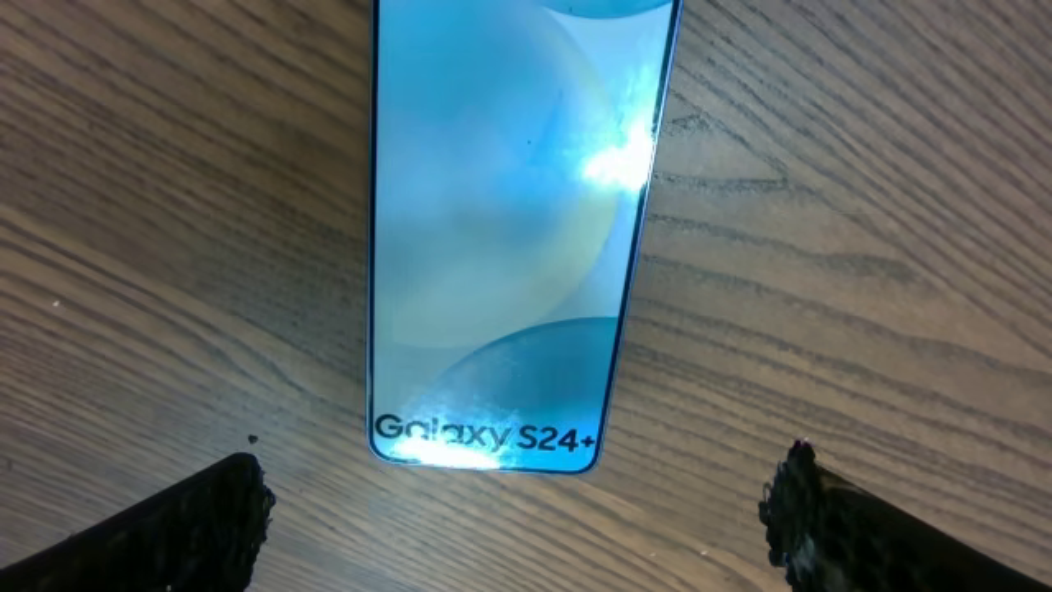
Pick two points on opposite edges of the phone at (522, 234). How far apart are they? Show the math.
Physical size: about 7.4 cm
Endpoints: (370, 231), (638, 237)
Size in the image = sqrt((638 - 370)^2 + (237 - 231)^2) = 268 px
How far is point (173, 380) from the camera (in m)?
0.169
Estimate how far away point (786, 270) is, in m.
0.165
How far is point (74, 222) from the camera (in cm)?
15.1
